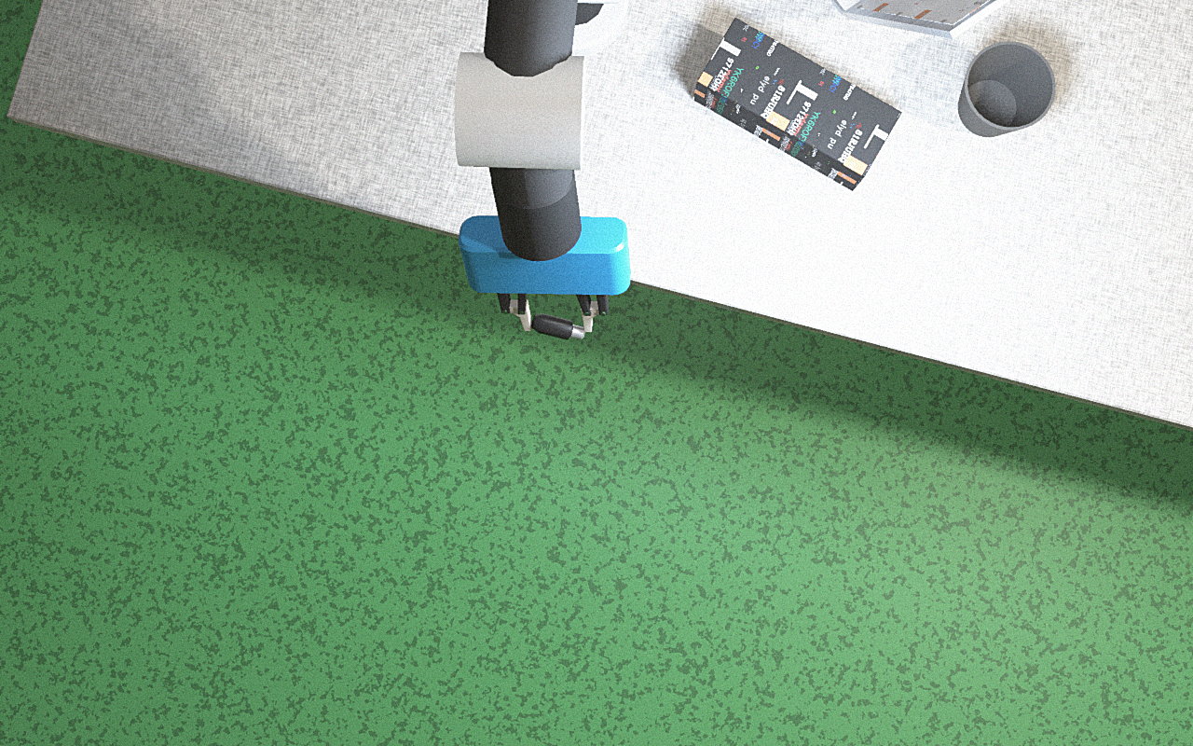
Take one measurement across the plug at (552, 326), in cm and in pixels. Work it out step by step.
Actual span: about 5.0 cm
Edges: (532, 321), (583, 334)
Span in pixels = sqrt((583 - 532)^2 + (334 - 321)^2) = 53 px
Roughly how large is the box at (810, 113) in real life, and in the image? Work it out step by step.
Actual span: about 18.8 cm
Edges: (712, 57), (878, 152)
Span in pixels = sqrt((878 - 712)^2 + (152 - 57)^2) = 191 px
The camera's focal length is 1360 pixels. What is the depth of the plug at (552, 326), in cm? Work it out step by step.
Distance = focal length * actual span / span in pixels = 1360 * 5.0 / 53 = 128.3 cm
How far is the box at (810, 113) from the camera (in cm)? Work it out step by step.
Distance = focal length * actual span / span in pixels = 1360 * 18.8 / 191 = 133.9 cm
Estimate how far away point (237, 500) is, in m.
2.252
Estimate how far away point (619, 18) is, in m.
1.375
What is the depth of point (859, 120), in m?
1.334
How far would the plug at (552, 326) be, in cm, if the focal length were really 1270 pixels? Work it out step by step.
Distance = focal length * actual span / span in pixels = 1270 * 5.0 / 53 = 119.8 cm
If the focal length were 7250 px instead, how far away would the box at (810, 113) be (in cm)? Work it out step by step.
Distance = focal length * actual span / span in pixels = 7250 * 18.8 / 191 = 713.6 cm
